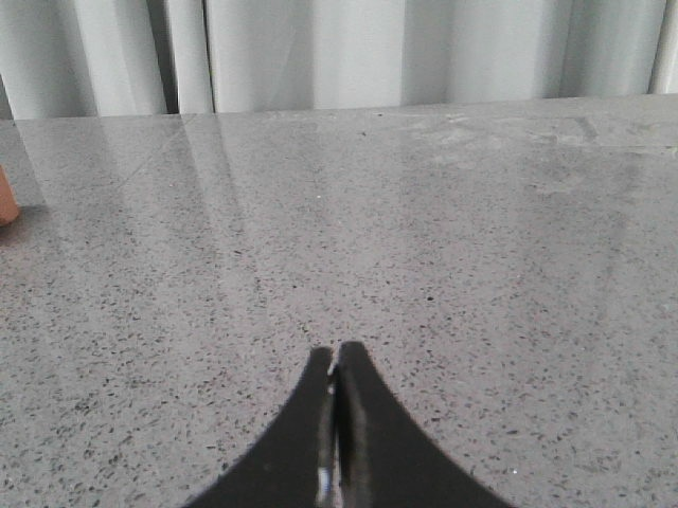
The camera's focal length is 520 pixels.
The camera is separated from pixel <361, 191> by 41 centimetres.
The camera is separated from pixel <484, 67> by 63 centimetres.
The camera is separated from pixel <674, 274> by 28 centimetres.
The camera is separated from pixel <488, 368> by 23 centimetres.
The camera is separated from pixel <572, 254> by 31 centimetres.
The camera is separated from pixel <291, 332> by 25 centimetres.
